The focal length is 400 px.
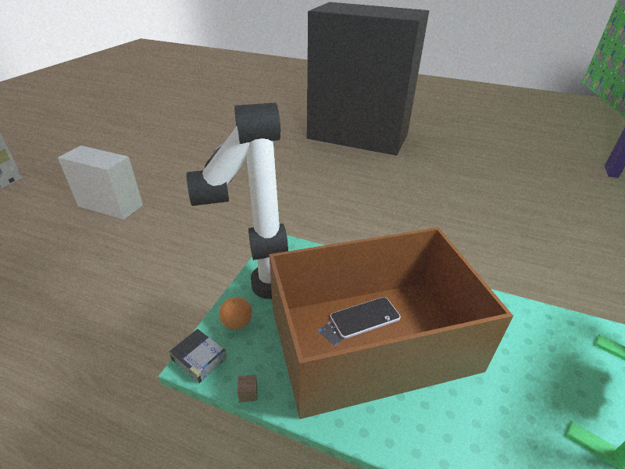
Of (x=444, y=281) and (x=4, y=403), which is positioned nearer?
(x=444, y=281)

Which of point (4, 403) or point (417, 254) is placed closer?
point (417, 254)

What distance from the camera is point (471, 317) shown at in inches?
31.44

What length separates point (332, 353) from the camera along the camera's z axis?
24.45 inches

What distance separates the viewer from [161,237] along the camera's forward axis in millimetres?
2260

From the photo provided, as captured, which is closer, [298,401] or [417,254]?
[298,401]

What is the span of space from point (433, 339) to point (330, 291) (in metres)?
0.295

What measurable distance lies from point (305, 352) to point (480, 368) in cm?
34.5

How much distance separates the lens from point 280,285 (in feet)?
2.409

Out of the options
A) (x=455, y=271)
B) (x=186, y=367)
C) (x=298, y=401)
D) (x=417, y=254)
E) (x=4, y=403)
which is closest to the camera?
(x=298, y=401)

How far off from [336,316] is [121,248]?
66.80 inches

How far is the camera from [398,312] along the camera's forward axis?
906mm

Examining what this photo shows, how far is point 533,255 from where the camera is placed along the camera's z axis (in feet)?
7.185

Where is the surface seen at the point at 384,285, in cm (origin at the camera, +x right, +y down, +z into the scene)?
(17.2, 12.1, 94.6)

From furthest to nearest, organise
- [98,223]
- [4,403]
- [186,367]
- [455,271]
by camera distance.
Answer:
1. [98,223]
2. [4,403]
3. [455,271]
4. [186,367]

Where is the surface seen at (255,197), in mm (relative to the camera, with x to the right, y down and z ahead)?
(-116, -75, 808)

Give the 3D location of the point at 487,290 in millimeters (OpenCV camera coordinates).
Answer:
(323, 103, 734)

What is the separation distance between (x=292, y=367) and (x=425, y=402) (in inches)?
10.24

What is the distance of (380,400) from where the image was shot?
0.742 m

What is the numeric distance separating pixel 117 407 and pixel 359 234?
144.7 cm

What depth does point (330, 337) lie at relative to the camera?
84.8 centimetres

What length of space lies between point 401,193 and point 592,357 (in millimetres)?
1920

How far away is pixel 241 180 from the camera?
9.082ft
